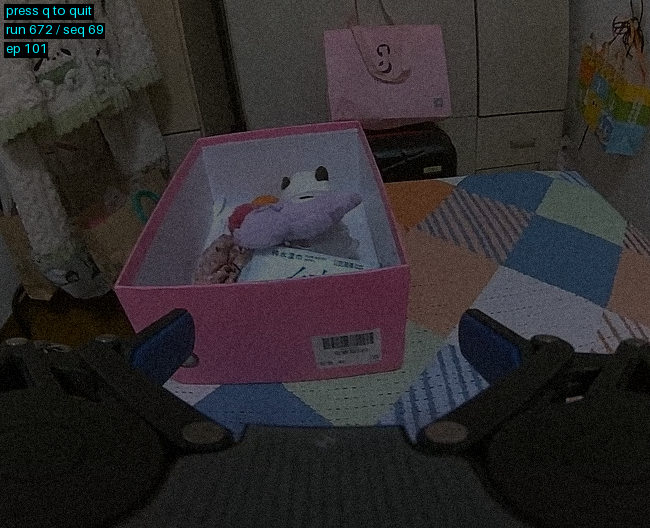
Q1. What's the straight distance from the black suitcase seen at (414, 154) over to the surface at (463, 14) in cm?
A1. 45.2

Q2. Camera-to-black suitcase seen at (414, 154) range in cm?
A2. 97.5

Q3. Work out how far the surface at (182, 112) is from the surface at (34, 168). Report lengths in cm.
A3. 55.9

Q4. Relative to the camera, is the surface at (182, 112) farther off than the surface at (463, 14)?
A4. Yes.

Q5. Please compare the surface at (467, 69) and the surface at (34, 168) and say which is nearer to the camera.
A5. surface at (34, 168)

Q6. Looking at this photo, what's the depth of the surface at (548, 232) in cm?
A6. 43.3

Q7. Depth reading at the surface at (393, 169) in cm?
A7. 99.0

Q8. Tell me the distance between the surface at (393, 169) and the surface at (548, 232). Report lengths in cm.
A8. 59.8

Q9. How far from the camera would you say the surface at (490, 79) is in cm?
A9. 107.6

